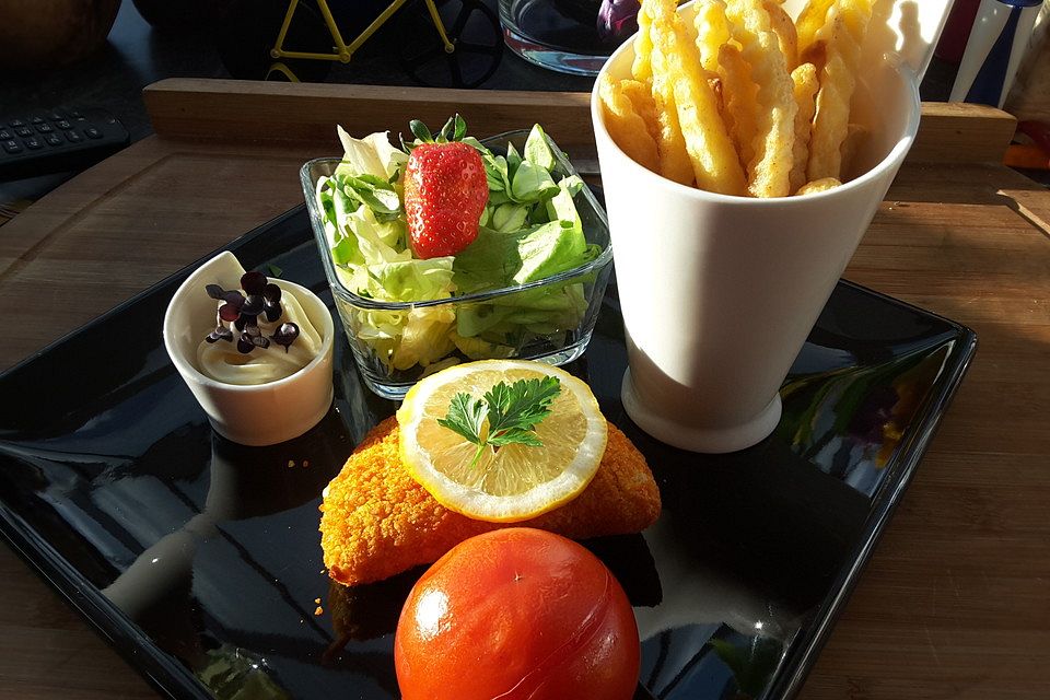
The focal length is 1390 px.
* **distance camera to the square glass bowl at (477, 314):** 19.3 inches
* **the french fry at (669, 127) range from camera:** 16.3 inches
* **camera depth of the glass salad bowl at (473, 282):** 19.9 inches
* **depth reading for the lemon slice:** 17.1 inches
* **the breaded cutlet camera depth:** 17.0 inches
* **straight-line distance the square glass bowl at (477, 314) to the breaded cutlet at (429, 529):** 3.6 inches
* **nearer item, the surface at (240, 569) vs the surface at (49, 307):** the surface at (240, 569)
